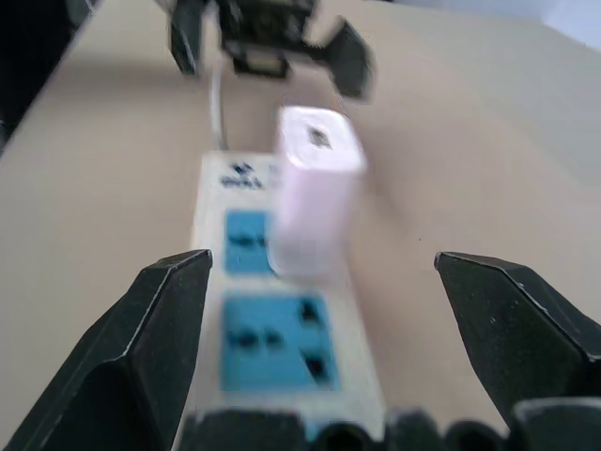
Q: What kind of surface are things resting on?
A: A plain beige, table-like surface
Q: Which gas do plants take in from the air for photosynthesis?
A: Carbon dioxide
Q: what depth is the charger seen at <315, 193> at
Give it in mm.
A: Approximately 107 mm.
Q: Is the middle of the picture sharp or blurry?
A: Blurry
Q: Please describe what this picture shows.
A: A white power strip with blue socket panels and a white plug-in adapter lies on a beige surface, with dark gripper fingers at the near edge and another dark gripper-like device at the top.
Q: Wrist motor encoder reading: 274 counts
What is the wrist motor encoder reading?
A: 274 counts
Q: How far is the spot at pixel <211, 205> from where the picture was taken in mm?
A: 146 mm from the camera.
